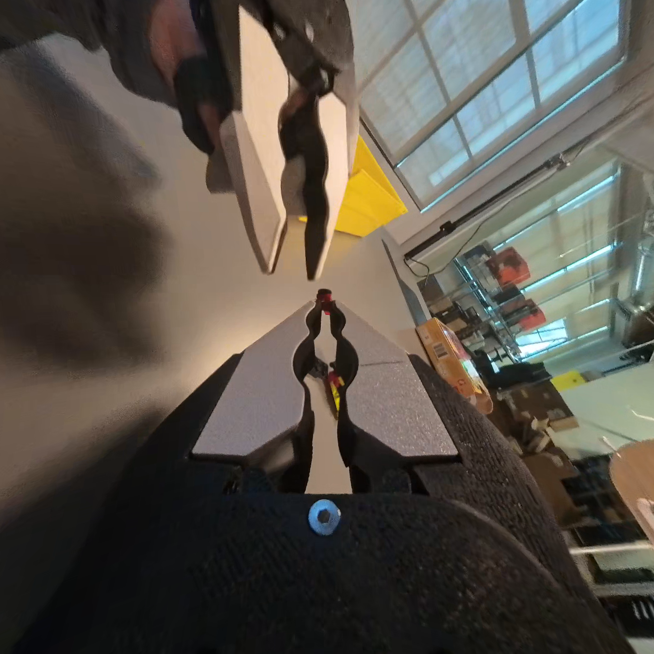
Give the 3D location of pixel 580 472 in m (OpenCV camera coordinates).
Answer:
(4.104, 2.348, 4.435)

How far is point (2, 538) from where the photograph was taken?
0.264 feet

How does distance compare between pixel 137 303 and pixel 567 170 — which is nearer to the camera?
pixel 137 303

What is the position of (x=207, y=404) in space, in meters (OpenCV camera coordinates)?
(-0.034, 0.022, 0.077)

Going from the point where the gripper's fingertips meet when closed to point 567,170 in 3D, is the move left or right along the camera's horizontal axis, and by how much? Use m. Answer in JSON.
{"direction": "right", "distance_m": 2.538}

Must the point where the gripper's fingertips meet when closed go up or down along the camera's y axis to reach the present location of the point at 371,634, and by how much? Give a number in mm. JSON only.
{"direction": "down", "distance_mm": 56}

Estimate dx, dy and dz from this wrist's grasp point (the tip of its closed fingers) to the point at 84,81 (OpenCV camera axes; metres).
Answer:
(-0.173, -0.163, 0.043)

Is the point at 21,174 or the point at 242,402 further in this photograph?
the point at 21,174

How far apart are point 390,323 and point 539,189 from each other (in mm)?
3725

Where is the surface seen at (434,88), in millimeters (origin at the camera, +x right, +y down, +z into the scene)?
(982, -2170, 2499)

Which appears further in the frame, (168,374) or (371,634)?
(168,374)

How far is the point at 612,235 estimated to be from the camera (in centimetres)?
422.6

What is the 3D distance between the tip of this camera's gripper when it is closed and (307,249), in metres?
0.03

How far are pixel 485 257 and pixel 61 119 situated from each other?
13.713 feet

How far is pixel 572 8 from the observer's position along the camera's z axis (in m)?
2.21

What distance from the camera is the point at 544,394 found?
3378 millimetres

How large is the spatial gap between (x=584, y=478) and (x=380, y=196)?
19.890 feet

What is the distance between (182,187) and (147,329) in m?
0.14

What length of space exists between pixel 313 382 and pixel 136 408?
12.9cm

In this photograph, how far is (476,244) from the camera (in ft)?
11.16

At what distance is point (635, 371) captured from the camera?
15.866ft

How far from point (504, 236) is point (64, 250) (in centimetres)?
486.5

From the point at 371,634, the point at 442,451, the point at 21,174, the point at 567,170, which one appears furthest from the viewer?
the point at 567,170

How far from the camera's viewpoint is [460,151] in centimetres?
297.4

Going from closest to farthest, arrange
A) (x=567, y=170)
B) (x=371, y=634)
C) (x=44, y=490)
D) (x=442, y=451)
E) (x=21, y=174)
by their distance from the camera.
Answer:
(x=371, y=634) < (x=442, y=451) < (x=44, y=490) < (x=21, y=174) < (x=567, y=170)

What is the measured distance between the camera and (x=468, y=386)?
47.6 cm

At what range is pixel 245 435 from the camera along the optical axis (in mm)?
69
